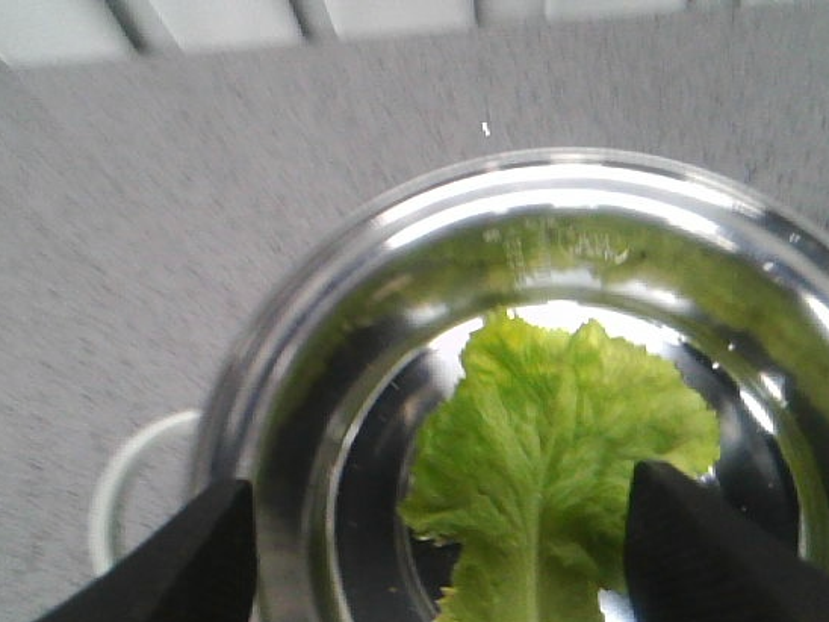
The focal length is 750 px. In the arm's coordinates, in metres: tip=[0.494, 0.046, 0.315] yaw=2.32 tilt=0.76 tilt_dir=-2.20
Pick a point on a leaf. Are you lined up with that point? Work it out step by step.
Leaf: at (525, 460)
Spot straight below the gripper: (504, 575)
Gap right in the image: about 0.009 m
Gap up in the image: about 0.041 m
Image right, in the arm's axes = (cos(yaw), sin(yaw)) = (cos(2.32), sin(2.32)) = (-0.681, 0.732)
Image up, in the arm's axes = (-sin(yaw), cos(yaw)) = (-0.732, -0.681)
Move = gap right * image right + gap up * image up = 0.009 * (-0.681, 0.732) + 0.041 * (-0.732, -0.681) = (-0.036, -0.021) m
Target = tip + move = (0.494, 0.046) + (-0.036, -0.021) = (0.458, 0.025) m
Length of the move = sqrt((-0.036)^2 + (-0.021)^2) = 0.042 m
Lined up (within 0.02 m)? 0.042 >= 0.02, so no
